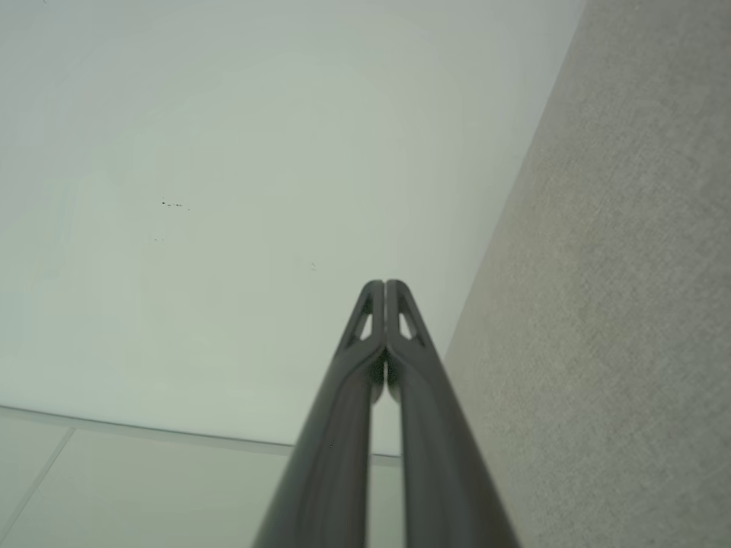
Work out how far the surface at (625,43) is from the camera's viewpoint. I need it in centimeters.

Its depth is about 21.6 cm.

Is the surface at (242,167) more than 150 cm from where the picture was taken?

No.

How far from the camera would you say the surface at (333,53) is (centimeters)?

The surface at (333,53) sits about 50.5 cm away.

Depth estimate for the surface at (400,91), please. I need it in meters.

Around 0.524 m.

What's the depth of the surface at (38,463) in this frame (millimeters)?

795 mm from the camera.

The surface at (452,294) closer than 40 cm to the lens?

No.

